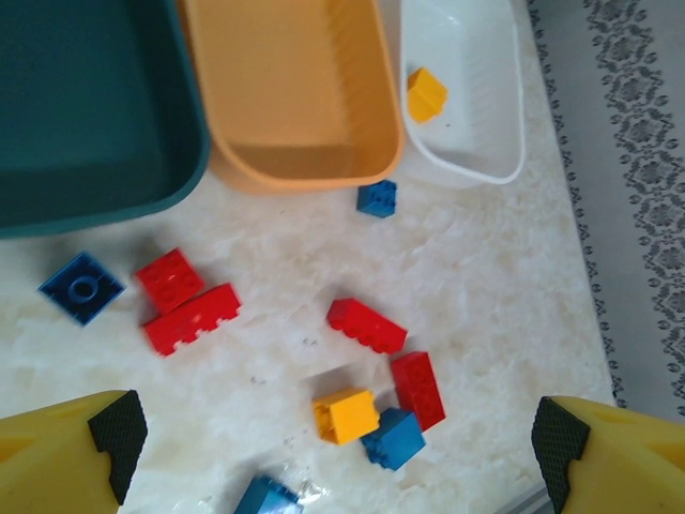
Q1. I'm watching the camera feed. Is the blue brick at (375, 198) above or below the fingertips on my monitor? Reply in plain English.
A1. The blue brick at (375, 198) appears above the fingertips in the image.

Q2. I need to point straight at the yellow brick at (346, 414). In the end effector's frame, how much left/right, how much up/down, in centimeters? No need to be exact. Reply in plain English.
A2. The alignment correction needed for the yellow brick at (346, 414) in the gripper's frame is 1 centimeter to the right and 18 centimeters down.

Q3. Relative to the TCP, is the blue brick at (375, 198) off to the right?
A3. yes

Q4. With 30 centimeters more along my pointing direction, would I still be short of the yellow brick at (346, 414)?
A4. no

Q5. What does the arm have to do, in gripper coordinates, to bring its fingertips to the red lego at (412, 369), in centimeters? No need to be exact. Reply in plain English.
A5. In the tool frame, the offset from the fingertips to the red lego at (412, 369) is 7 centimeters to the right, 18 centimeters down and 23 centimeters forward.

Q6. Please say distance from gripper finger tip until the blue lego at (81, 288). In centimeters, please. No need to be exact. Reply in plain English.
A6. Right now, the blue lego at (81, 288) is 21 centimeters from the gripper tips.

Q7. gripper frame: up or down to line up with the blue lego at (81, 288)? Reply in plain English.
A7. In gripper coordinates, pointing straight at the blue lego at (81, 288) requires the gripper to move down.

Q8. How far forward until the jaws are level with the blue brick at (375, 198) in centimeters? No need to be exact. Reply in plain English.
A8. Looking down the gripper's axis, the fingertips are behind the blue brick at (375, 198) by 30 centimeters.

